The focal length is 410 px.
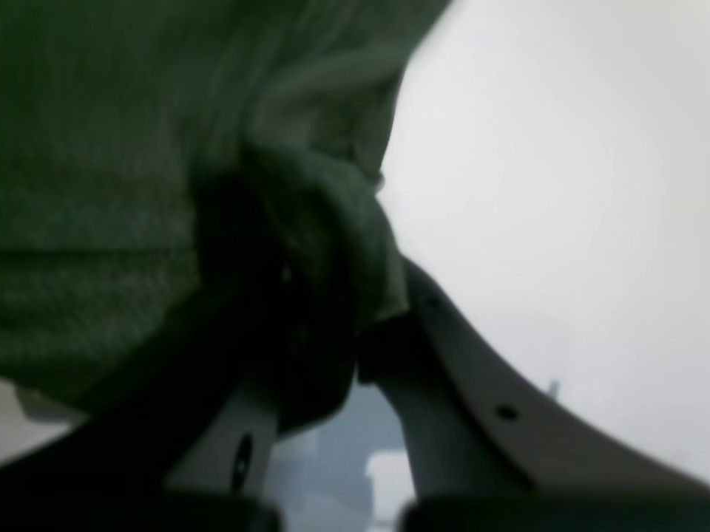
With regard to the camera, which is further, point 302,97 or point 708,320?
point 708,320

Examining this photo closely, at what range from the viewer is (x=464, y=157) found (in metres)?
0.119

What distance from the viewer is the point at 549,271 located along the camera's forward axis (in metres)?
0.134

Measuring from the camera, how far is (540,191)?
125 millimetres

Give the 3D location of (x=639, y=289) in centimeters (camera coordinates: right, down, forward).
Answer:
(9.6, 0.8, 14.0)

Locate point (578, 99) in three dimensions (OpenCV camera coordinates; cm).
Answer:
(6.4, -4.8, 11.8)

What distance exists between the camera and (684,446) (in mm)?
167

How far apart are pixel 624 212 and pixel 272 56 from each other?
4.54 inches

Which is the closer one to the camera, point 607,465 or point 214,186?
point 607,465

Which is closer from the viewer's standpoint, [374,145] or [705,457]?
[374,145]

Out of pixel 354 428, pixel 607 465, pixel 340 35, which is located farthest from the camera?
pixel 354 428

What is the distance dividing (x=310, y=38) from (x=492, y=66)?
1.97 inches

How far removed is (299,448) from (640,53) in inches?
6.46

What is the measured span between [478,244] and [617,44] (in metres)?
0.066

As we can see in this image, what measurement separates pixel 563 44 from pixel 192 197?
109 millimetres

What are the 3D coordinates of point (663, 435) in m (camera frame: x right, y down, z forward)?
(0.122, 0.067, 0.164)

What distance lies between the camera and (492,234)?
0.128 m

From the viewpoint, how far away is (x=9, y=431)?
133 mm

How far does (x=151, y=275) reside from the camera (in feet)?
0.371

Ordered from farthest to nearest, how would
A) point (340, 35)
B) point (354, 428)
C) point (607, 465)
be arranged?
point (354, 428) → point (340, 35) → point (607, 465)

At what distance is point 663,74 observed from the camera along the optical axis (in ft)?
0.388

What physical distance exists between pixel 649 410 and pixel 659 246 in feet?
0.220

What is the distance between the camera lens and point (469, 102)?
0.115 metres
